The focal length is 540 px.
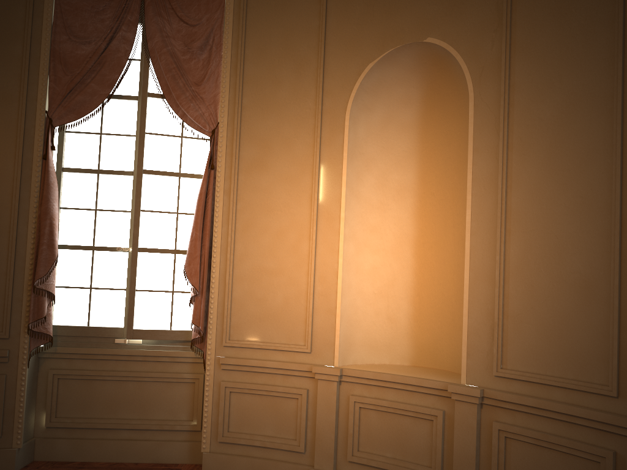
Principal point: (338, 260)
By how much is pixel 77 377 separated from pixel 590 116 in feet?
13.3

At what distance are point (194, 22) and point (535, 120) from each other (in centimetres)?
273

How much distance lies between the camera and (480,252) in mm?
3315

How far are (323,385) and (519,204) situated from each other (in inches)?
70.6

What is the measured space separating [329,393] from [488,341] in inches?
47.1

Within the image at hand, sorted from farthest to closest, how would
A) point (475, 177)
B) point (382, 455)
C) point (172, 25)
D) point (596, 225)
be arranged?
1. point (172, 25)
2. point (382, 455)
3. point (475, 177)
4. point (596, 225)

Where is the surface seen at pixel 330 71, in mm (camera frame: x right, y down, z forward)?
(-56, -1391, 3999)

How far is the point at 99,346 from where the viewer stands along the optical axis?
430cm

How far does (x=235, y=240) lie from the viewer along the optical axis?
4135 mm

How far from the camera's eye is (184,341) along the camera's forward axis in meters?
4.36

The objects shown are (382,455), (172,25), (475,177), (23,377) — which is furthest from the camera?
(172,25)

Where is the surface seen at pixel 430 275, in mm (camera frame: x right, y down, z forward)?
(681, 116, 4011)

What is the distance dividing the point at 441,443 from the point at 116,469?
248cm

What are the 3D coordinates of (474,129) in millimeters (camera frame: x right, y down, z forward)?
(852, -817, 3395)

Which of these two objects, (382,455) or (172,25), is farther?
(172,25)

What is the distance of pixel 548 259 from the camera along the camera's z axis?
3002 millimetres

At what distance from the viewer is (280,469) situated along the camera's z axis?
391 cm

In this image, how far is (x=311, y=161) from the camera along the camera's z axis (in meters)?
4.01

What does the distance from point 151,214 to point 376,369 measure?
2.15 m

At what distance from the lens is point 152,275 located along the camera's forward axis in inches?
169

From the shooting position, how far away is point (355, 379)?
3.74 metres

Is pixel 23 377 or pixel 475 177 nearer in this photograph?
pixel 475 177
